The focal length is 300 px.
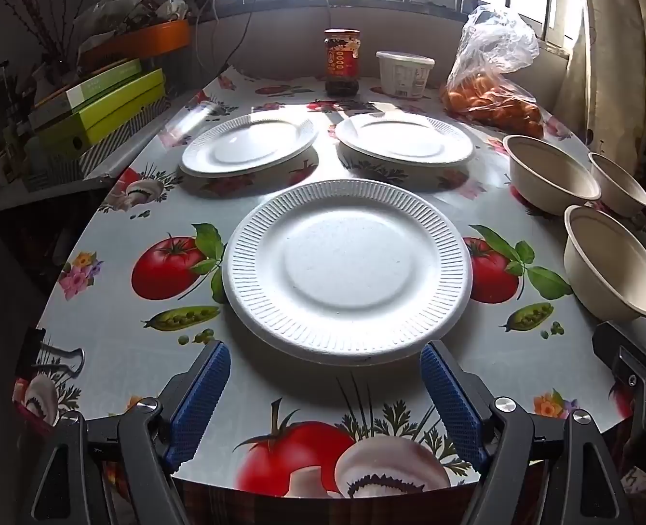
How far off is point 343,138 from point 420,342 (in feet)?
0.836

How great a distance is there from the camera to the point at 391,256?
0.697 feet

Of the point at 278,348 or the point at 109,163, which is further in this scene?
the point at 109,163

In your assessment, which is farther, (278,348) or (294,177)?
(294,177)

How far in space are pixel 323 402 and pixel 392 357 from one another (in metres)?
0.043

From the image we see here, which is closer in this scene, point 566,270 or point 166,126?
point 566,270

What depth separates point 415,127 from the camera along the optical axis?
1.212 ft

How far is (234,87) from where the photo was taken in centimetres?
54.3

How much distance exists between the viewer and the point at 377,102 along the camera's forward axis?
474 mm

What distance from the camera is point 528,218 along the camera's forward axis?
25.0cm

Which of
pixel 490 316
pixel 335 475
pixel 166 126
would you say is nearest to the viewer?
pixel 335 475

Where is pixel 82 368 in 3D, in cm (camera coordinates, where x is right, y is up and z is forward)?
(-17.1, -7.4, 14.9)

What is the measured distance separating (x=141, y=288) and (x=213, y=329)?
3.04 inches

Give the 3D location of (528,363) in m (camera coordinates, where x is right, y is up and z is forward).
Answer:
(0.132, -0.064, 0.149)

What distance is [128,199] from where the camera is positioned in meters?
0.280

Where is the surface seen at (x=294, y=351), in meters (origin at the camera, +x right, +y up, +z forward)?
(-0.015, -0.047, 0.152)

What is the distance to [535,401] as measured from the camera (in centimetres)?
13.1

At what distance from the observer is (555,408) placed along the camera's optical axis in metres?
0.125

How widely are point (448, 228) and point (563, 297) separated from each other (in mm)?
117

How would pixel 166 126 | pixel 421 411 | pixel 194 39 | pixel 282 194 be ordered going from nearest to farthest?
pixel 421 411
pixel 282 194
pixel 166 126
pixel 194 39

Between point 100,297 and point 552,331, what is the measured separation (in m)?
0.349

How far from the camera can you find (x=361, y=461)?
0.121 metres

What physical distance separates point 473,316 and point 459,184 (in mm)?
165
